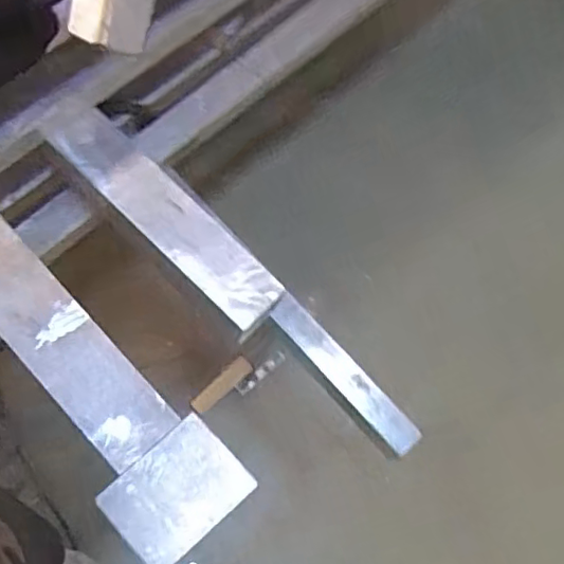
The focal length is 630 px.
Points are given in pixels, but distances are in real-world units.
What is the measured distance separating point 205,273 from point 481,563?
980 mm

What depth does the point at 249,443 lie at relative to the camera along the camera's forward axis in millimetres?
1419

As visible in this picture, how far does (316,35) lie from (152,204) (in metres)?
0.543

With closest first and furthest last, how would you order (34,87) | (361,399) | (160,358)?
(34,87)
(361,399)
(160,358)

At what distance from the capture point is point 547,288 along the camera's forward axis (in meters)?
1.740

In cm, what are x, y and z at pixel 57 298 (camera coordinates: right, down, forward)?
(-28.3, 2.3, 76.6)

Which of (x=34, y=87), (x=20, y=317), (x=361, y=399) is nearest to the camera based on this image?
(x=20, y=317)

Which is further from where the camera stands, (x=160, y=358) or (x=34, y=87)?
(x=160, y=358)

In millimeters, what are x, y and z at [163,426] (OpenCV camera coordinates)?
(-147, 178, 749)

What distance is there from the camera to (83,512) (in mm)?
1342

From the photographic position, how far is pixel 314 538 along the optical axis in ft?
4.516

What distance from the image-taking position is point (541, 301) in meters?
1.735

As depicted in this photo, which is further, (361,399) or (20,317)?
(361,399)

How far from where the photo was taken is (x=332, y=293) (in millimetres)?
1756

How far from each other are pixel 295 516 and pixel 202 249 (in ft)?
2.377

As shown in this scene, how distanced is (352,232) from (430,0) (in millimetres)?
594

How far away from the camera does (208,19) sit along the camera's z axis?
43.12 inches

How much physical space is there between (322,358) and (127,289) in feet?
1.627

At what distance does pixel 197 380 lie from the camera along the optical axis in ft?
5.070

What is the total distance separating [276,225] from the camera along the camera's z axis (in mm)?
1746

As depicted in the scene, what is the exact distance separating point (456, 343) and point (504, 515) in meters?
0.430

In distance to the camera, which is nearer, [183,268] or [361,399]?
[183,268]

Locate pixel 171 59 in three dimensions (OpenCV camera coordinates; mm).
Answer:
(-201, -388, 1142)
